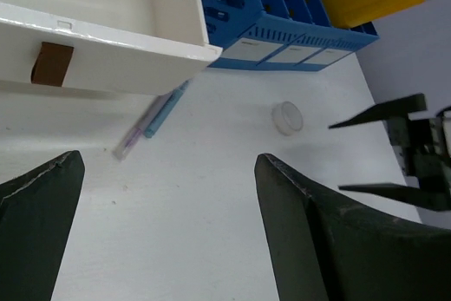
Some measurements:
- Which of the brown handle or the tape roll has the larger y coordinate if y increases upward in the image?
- The brown handle
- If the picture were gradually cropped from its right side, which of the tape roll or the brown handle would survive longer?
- The brown handle
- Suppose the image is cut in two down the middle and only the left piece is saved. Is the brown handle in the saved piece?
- Yes
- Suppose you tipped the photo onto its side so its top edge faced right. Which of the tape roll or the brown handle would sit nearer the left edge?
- The tape roll
